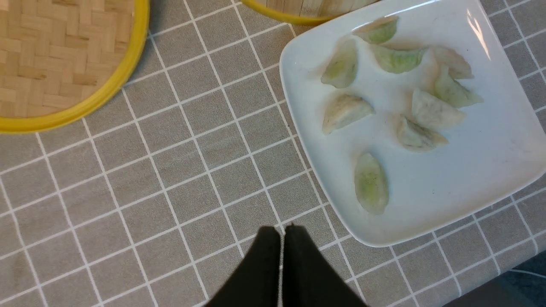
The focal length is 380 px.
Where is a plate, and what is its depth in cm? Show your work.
Pixel: (469, 170)
Edges: (309, 160), (511, 65)
Span in pixels = sqrt((511 - 309)**2 + (160 - 65)**2) = 223 px
Actual span ~ 23.8 cm
Distance = focal length * actual span / span in pixels = 380 * 23.8 / 223 = 40.6 cm
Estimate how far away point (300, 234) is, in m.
0.107
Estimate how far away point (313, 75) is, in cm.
40.2
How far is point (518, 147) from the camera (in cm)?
40.9
